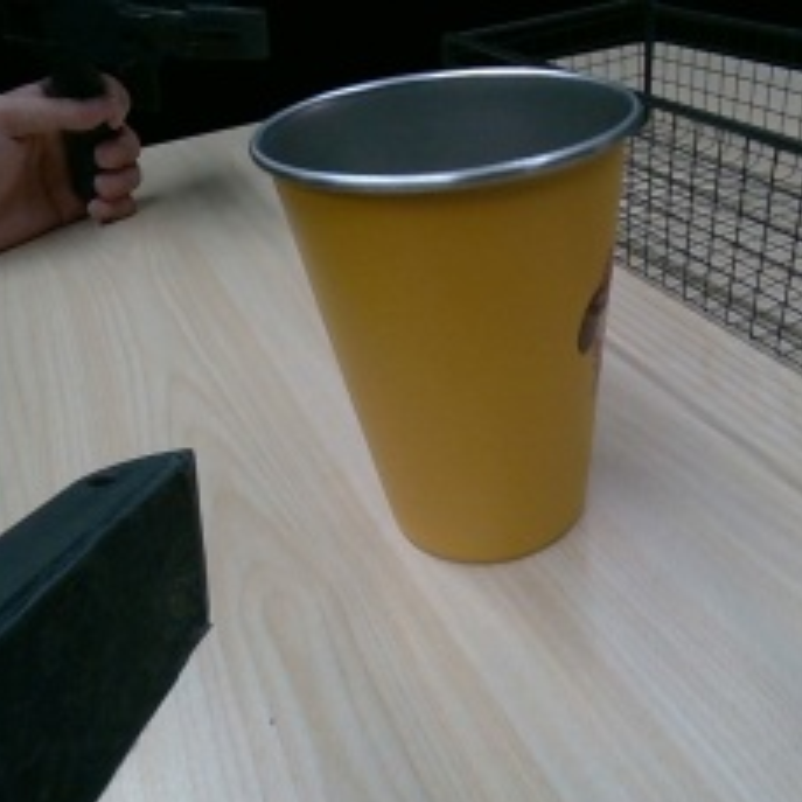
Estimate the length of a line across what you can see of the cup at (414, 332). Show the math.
Actual span ≈ 11.7 cm
Edges: (389, 501), (455, 71)
Span in the image = √((455 − 389)² + (501 − 71)²) = 435 px
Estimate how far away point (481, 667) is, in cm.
18.5
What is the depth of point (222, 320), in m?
0.34
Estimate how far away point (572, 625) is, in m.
0.19
